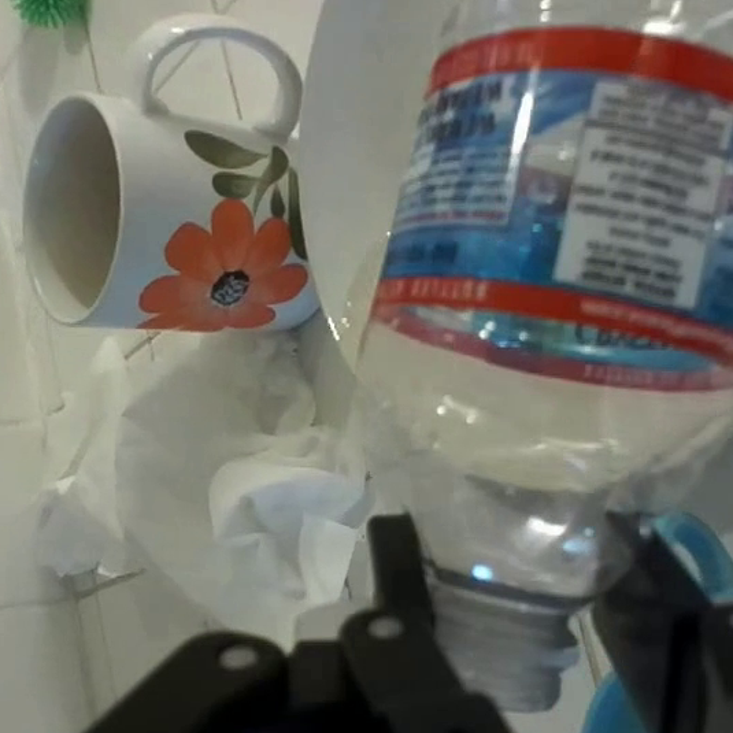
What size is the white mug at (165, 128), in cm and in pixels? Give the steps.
Actual size ~ 10.5 cm
Opposite edges: (161, 20), (173, 328)
Size in the image = sqrt((173 - 161)**2 + (328 - 20)**2) = 308 px
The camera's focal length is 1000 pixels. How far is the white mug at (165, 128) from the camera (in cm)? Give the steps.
Distance from the camera = focal length * actual size / size in the image = 1000 * 10.5 / 308 = 34.1 cm
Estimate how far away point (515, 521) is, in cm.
14.7
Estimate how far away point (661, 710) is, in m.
0.139
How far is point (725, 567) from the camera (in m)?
0.254
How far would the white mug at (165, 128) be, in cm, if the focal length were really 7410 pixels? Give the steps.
Distance from the camera = focal length * actual size / size in the image = 7410 * 10.5 / 308 = 252.6 cm
